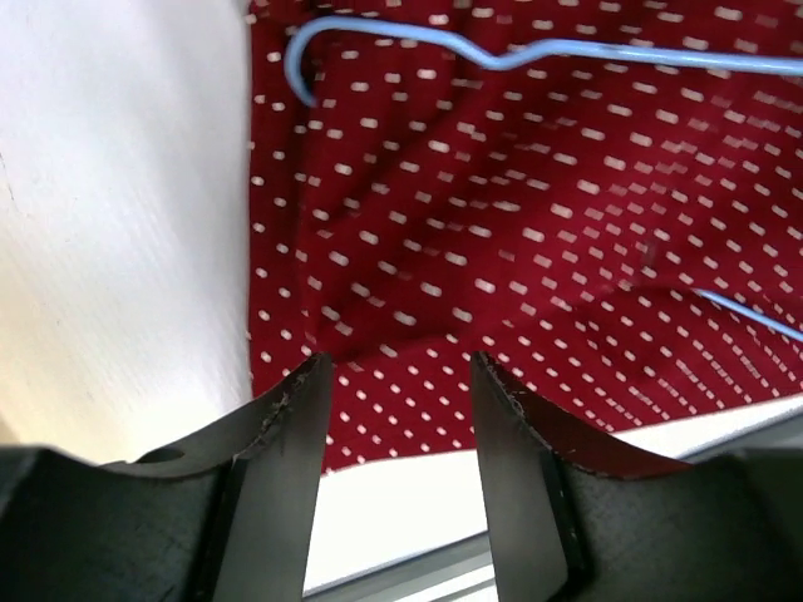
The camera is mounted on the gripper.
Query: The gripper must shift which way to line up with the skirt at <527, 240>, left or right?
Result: right
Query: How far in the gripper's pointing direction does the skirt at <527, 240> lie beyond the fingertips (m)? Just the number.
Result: 0.06
